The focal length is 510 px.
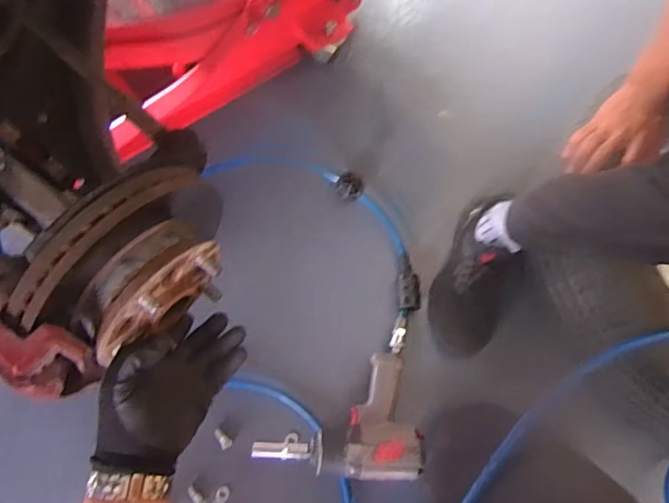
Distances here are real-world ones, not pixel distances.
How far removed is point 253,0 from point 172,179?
55.7 centimetres

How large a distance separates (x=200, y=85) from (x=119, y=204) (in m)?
0.575

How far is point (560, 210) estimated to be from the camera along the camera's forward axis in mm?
629

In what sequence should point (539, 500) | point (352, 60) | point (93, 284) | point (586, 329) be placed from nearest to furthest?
point (93, 284) → point (539, 500) → point (586, 329) → point (352, 60)

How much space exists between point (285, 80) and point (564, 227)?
60.1cm

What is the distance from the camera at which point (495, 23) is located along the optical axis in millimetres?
1063

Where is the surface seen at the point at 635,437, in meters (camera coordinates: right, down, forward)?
(0.480, 0.295, 0.811)

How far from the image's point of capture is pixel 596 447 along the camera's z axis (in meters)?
0.837

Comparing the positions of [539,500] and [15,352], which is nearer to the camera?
[15,352]

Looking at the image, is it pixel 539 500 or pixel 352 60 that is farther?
pixel 352 60

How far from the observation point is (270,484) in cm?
77.6

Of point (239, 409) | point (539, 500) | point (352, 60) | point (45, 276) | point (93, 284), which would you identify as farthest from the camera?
point (352, 60)

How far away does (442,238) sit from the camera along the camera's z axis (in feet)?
3.010

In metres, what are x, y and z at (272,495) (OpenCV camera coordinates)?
(-0.094, 0.370, 0.771)

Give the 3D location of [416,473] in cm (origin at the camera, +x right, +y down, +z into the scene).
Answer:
(11.6, 31.3, 71.8)

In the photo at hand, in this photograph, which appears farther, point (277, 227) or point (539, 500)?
point (277, 227)

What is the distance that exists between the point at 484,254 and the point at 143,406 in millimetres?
552

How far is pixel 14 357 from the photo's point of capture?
38.2 centimetres

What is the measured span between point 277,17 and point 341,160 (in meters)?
0.275

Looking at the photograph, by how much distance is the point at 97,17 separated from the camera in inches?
24.08

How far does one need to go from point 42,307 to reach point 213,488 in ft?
1.635

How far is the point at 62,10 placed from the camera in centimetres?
59.8

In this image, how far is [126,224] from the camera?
0.412 meters
